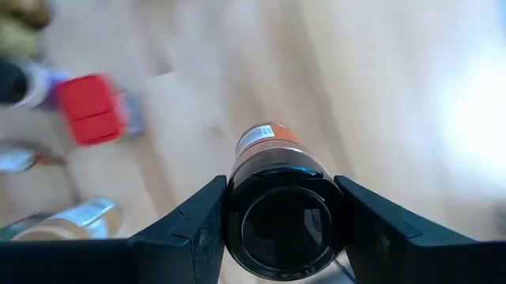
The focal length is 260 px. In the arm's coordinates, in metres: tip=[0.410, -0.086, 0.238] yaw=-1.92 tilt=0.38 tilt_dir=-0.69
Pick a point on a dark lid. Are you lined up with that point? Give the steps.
Dark lid: at (281, 213)
Spot straight below the gripper: (281, 186)
Gap right in the picture ≈ -0.006 m
Gap up in the picture ≈ -0.004 m
Picture right, in the arm's axes = (cos(yaw), sin(yaw)) = (cos(-1.92), sin(-1.92)) = (-0.342, -0.940)
Picture up, in the arm's axes = (-sin(yaw), cos(yaw)) = (0.940, -0.342)
Move = gap right × picture right + gap up × picture up = -0.006 × (-0.342, -0.940) + (-0.004) × (0.940, -0.342) = (-0.002, 0.007) m
Goal = tip + move = (0.410, -0.086) + (-0.002, 0.007) = (0.408, -0.079) m
Length of the move = √((-0.002)² + 0.007²) = 0.007 m
Lined up (within 0.02 m)? 0.007 < 0.02, so yes
